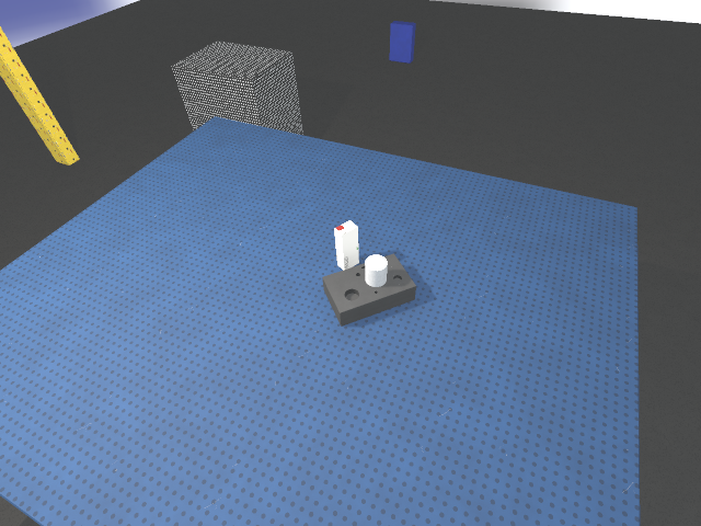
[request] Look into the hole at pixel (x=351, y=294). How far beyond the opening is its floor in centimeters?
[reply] 1.2
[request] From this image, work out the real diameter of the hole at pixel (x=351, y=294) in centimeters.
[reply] 2.6
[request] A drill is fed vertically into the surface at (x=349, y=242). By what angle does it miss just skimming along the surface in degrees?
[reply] 0
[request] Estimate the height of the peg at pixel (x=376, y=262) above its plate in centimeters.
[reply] 4.3
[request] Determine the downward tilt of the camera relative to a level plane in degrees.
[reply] 47
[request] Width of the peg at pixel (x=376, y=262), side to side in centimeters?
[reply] 3.9
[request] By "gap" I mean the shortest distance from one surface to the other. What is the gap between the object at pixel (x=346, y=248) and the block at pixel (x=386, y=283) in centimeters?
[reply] 2.9
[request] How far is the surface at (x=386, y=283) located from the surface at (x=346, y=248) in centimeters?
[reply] 10.3
